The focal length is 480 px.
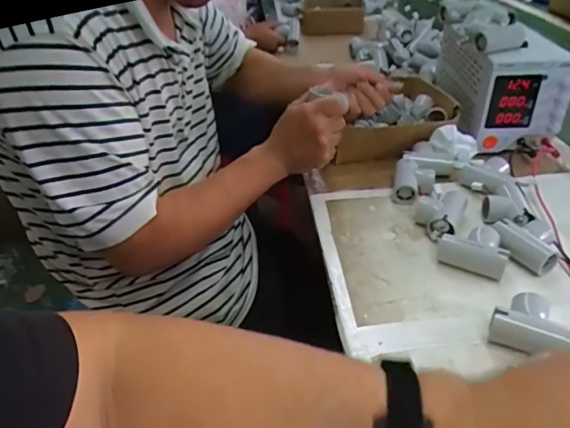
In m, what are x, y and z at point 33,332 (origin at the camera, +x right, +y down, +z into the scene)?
(-0.141, 0.066, 0.270)

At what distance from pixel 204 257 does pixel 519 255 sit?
1.541 ft

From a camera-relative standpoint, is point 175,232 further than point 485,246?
Yes

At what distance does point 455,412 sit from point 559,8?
1654mm

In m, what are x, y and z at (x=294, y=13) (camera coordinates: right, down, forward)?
(0.031, -0.684, 1.663)

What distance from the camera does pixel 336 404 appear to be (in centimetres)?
29.2

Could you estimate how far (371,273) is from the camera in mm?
563

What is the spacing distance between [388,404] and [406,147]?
0.528m

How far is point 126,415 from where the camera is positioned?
26.7 centimetres

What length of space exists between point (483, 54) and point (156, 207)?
52.2 centimetres

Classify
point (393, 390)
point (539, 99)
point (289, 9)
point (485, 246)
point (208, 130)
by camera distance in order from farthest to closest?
point (289, 9), point (208, 130), point (539, 99), point (485, 246), point (393, 390)

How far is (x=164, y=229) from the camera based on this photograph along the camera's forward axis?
0.619 meters

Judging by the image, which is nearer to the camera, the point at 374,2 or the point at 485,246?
the point at 485,246

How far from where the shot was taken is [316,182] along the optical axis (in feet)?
2.478

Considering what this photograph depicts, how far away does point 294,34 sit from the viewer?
131.2 cm

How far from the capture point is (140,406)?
0.269 m

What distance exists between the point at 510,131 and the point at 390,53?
1.412 feet

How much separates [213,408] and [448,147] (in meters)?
0.571

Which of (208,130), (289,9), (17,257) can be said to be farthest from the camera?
(17,257)

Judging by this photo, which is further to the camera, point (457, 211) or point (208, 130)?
point (208, 130)

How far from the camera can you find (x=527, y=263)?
0.544 metres

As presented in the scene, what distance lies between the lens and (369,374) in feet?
1.019

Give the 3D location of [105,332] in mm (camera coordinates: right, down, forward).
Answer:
(-108, 71, 288)
